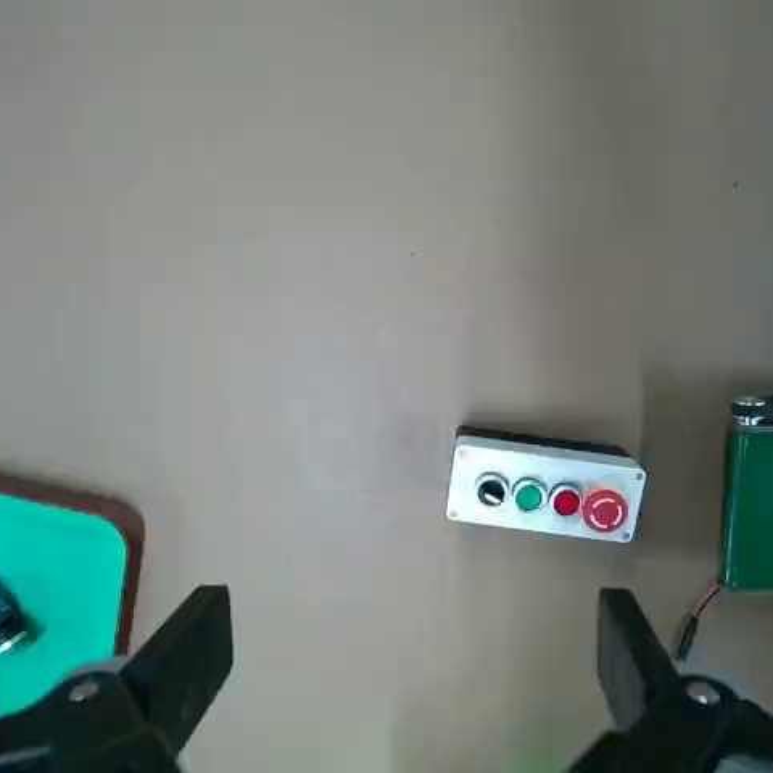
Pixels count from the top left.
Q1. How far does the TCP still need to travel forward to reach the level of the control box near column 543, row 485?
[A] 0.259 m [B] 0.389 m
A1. [B]

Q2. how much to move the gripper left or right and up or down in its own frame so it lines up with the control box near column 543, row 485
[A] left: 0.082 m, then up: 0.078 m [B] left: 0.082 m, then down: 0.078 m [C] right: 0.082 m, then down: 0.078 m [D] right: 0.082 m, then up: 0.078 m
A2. [C]

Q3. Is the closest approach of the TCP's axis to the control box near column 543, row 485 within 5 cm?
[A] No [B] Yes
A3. [A]

